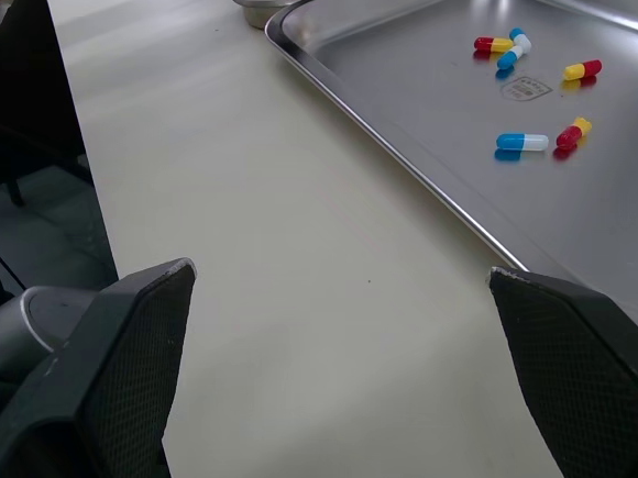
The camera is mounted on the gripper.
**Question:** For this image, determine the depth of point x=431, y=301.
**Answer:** Approximately 15.7cm

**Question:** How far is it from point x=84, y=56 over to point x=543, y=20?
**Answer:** Approximately 36.6cm

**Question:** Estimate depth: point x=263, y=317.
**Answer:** Approximately 16.3cm

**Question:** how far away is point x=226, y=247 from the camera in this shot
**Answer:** Approximately 19.2cm

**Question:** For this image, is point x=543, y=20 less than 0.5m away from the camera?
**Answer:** Yes

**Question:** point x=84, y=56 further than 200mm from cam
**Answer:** Yes

